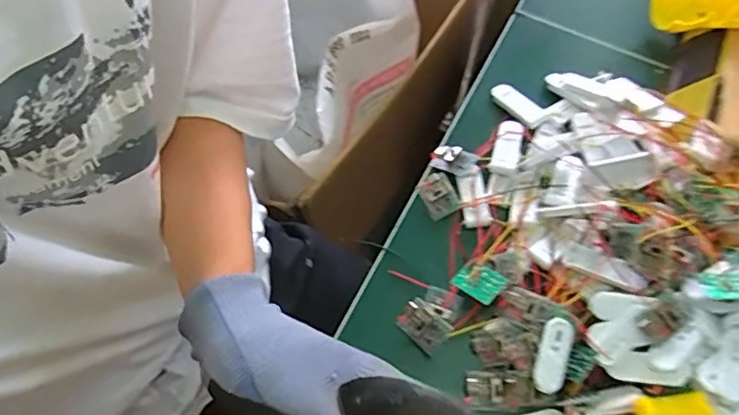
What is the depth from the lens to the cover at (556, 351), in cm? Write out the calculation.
Edge pixels: (562, 317), (544, 394)
Physical span across the view ≈ 5.4 cm
Span in pixels = √((562 - 544)² + (394 - 317)²) = 79 px
Focal length ≈ 560 px
Distance = focal length × physical span / span in pixels = 560 × 5.4 / 79 = 38.3 cm
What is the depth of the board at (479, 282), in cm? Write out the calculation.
Edge pixels: (461, 268), (499, 294)
Physical span across the view ≈ 3.5 cm
Span in pixels = √((499 - 461)² + (294 - 268)²) = 46 px
Distance = focal length × physical span / span in pixels = 560 × 3.5 / 46 = 42.6 cm
